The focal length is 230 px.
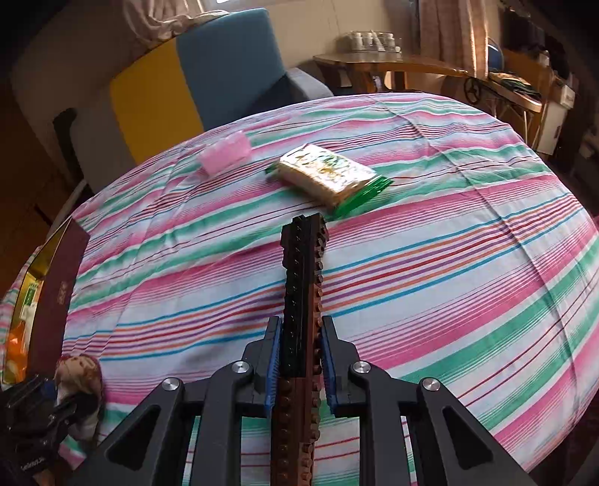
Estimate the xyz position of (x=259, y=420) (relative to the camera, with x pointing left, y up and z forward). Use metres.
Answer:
(0.021, -0.084, 0.101)

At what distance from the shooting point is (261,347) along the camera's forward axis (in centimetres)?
9.9

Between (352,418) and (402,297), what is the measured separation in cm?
7.4

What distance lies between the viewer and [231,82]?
640 mm

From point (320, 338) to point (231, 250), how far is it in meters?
0.104

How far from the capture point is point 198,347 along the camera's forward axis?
13.3 cm

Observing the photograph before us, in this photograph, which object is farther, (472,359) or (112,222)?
(112,222)

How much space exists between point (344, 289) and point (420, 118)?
0.291 metres

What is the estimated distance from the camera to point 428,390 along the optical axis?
0.061m

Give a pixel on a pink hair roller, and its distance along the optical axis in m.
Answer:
[225,153], 0.242 m

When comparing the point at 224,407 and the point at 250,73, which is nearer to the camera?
the point at 224,407

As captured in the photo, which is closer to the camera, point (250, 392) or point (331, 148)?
point (250, 392)

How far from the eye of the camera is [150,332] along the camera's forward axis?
14.7cm

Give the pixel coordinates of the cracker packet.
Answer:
[325,173]

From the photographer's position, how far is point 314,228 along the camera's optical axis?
14.1 centimetres

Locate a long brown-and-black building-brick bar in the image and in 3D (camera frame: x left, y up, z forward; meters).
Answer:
[301,295], at (-0.001, -0.017, 0.119)

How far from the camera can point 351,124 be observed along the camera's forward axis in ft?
0.858

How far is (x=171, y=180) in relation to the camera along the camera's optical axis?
28.0 centimetres

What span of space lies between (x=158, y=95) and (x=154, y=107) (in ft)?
0.184

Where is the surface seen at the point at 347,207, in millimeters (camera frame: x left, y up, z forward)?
(-37, 42, 169)
